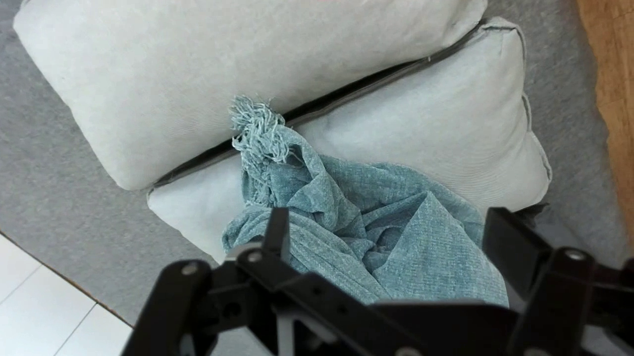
- Estimate how far from the lens the surface at (114,290) is. [millimetres]
- Approx. 1226 mm
- Which one is more distant from the lens: the surface at (66,316) or the blanket seen at (435,252)?
- The surface at (66,316)
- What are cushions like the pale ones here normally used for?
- Resting or leaning on comfortably.
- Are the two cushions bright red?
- No, they're pale grey or off-white.
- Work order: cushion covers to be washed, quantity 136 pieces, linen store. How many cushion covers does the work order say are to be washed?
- 136 pieces
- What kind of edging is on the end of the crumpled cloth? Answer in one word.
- Fringe
- In three-dimensional space, how far apart are the surface at (250,77) and the blanket seen at (435,252), in millimetres?
- Approx. 350 mm
- closer to camera: the surface at (67,335) or the surface at (300,237)?
- The surface at (300,237)
